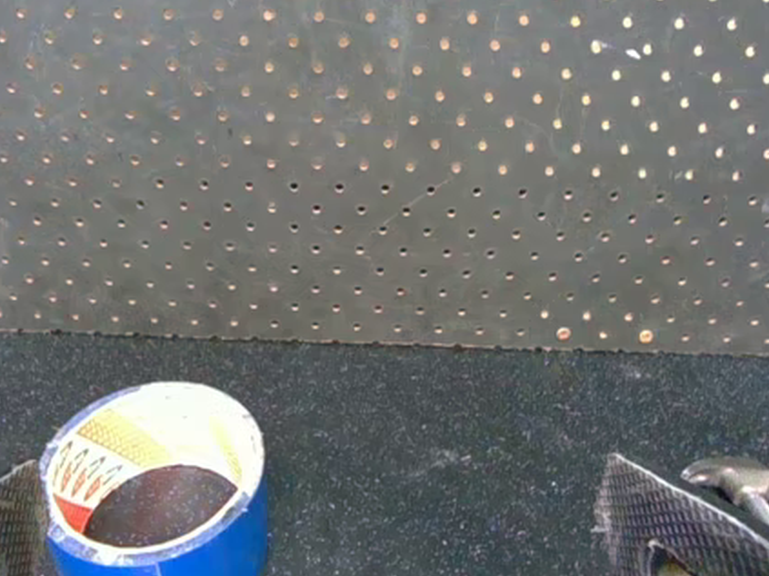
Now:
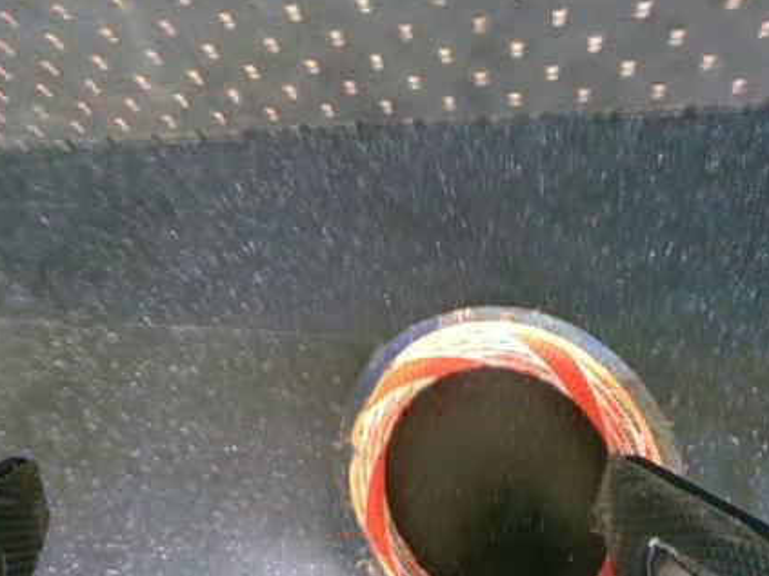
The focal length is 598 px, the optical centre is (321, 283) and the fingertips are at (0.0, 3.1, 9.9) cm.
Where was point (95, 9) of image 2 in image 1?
out of view
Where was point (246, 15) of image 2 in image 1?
[75, 242]
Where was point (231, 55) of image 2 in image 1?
[59, 268]
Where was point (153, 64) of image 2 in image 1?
[3, 268]
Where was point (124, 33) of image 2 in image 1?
out of view
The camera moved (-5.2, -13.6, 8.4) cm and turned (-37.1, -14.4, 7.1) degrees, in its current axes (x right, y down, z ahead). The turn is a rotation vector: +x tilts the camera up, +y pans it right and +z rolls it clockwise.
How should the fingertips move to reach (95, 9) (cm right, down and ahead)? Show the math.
Match in image 1: out of view, so can't triangulate
Estimated depth ≈ 22.8 cm
Right of the camera ≈ -8.7 cm
Down from the camera ≈ -10.6 cm
Offset = (right, down, depth) - fingertips = (-8.7, -10.6, 22.8) - (0.0, 3.1, 9.9) = (-8.7, -13.7, 12.9) cm
Would the fingertips close on that exact spot? no
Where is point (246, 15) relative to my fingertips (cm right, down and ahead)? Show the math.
Match in image 1: (75, 242)
Lens distortion: small
With the camera's turn undone = (75, 242) rotated by (37.1, 14.4, -7.1) degrees = (167, -180)
Disparity in y = -180 - 15 = -195 px
Pixels from centre = -180 - 283 = -463 px
Depth = (focal length × move down - pixels from centre × move ahead) / disparity = (598 × (-13.6) - (-463) × 8.4) / (-195) = (-8132.8 - (-3889.2)) / (-195) = -4243.6 / (-195) = 21.8 cm
Right of the camera = (x - centre x) × depth / focal length = (246 - 321) × 21.8 / 598 = -2.7 cm
Down from the camera = (y - centre y) × depth / focal length = (15 - 283) × 21.8 / 598 = -9.8 cm
Offset = (right, down, depth) - fingertips = (-2.7, -9.8, 21.8) - (0.0, 3.1, 9.9) = (-2.7, -12.9, 11.9) cm
Would the fingertips close on that exact spot? no
